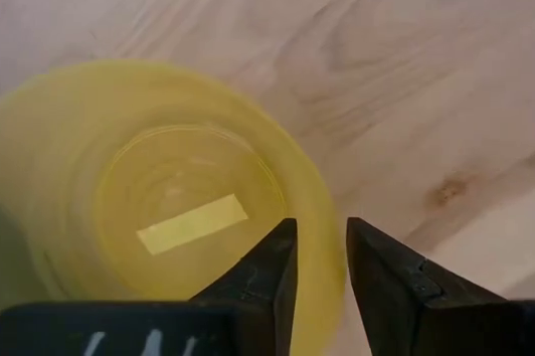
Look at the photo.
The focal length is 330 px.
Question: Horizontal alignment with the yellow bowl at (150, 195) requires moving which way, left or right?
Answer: left

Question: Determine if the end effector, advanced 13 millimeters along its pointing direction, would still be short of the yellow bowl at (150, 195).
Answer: yep

